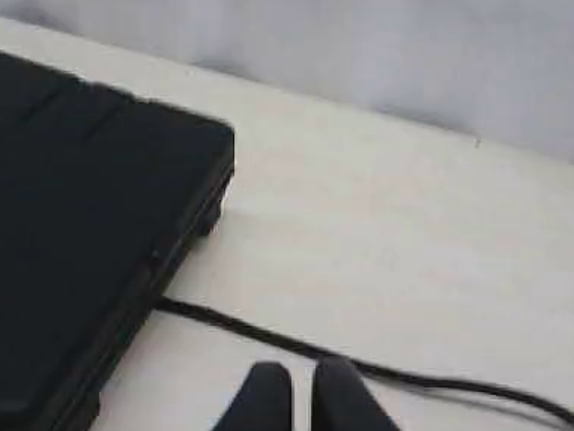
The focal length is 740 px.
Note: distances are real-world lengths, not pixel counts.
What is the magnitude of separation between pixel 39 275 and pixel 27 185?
7.0 centimetres

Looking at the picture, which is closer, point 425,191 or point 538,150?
point 425,191

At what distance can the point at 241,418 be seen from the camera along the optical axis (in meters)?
0.09

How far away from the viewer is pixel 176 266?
0.41 meters

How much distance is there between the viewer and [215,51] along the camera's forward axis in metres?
0.70

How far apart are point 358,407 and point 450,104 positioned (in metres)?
0.62

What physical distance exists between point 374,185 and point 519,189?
14.0 centimetres

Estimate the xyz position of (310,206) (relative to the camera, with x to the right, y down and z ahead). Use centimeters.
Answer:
(1.7, -0.6, 53.5)

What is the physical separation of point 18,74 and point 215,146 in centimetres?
13.4

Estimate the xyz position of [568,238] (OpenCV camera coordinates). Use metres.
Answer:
(0.221, 0.018, 0.586)

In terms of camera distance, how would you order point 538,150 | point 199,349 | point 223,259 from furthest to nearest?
point 538,150, point 223,259, point 199,349

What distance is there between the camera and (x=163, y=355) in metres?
0.38

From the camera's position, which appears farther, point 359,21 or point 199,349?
point 359,21

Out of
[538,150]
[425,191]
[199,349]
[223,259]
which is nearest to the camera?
[199,349]

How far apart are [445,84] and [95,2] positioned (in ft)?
1.09

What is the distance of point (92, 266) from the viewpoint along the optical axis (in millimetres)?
332

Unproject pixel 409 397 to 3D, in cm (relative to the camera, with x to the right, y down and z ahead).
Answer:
(6.5, 9.7, 39.2)

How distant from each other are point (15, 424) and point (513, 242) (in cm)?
40.1

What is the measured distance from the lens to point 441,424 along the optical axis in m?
0.38

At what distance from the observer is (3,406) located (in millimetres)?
264

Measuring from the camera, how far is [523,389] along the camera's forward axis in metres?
0.42

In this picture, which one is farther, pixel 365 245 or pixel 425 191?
pixel 425 191

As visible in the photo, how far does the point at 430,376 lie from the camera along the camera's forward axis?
410 mm
